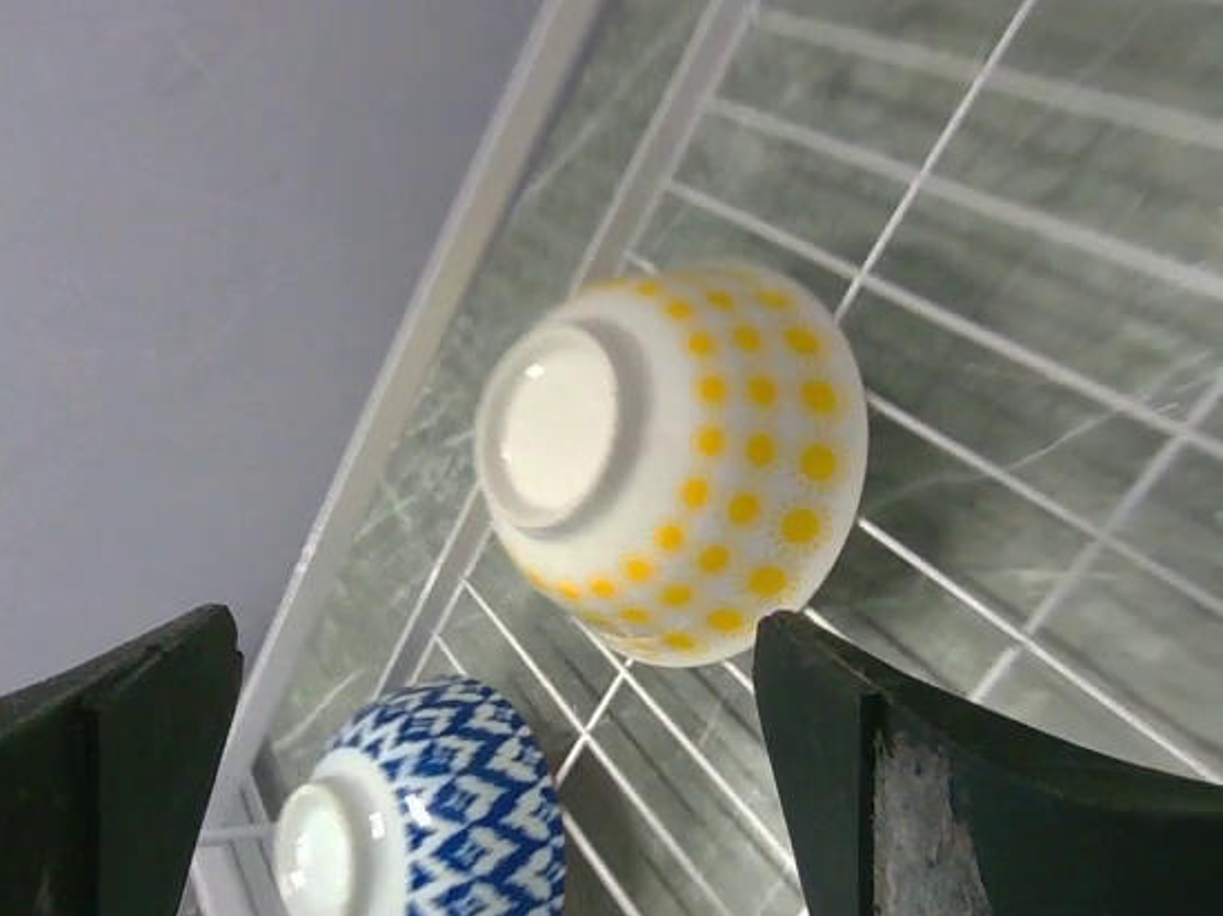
**Question:** How wide should I open the fingers to get around the bowl located at <672, 436>? Answer in a sentence.
**Answer:** My estimate is 100 mm.

